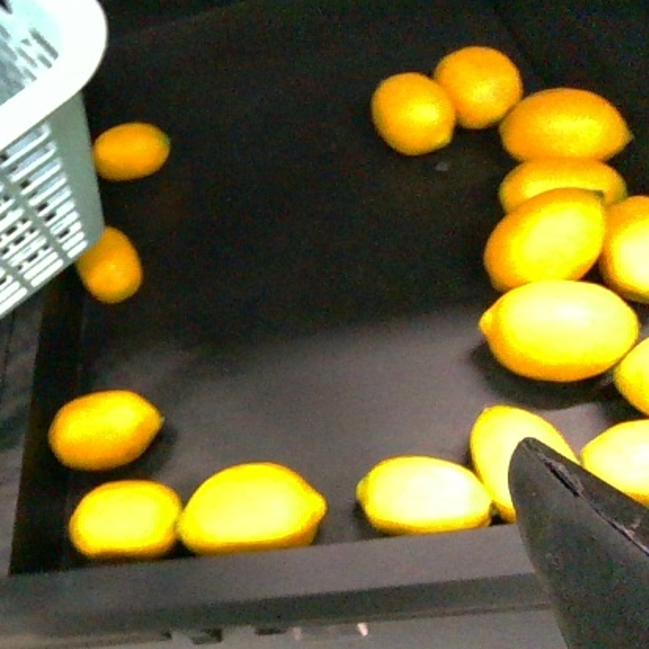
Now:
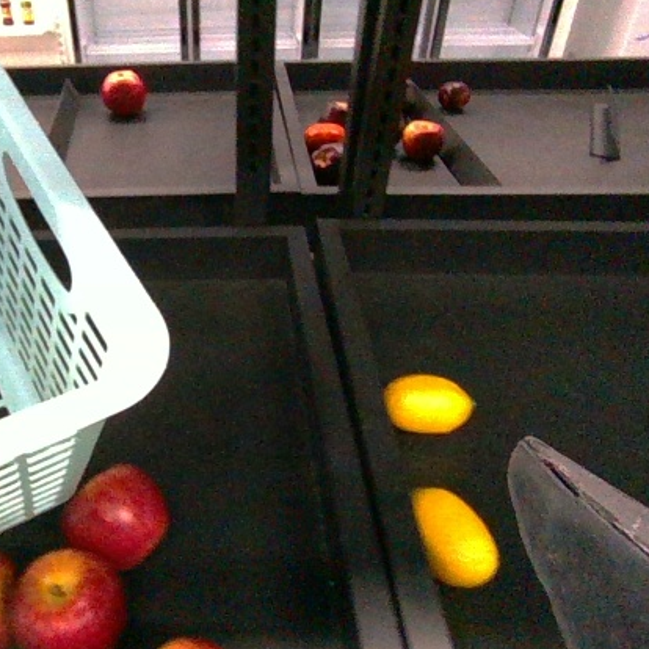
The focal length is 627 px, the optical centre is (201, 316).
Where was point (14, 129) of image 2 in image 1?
out of view
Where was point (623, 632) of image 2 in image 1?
on the gripper
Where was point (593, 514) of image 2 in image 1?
on the gripper
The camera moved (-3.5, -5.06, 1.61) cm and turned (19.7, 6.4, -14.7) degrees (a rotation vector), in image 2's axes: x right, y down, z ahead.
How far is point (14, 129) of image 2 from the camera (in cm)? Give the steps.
In image 1: out of view, so can't triangulate
Estimated depth ~ 35.2 cm
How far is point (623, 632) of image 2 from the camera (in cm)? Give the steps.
In image 1: it moves with the camera, so can't triangulate
Estimated depth ~ 7.6 cm
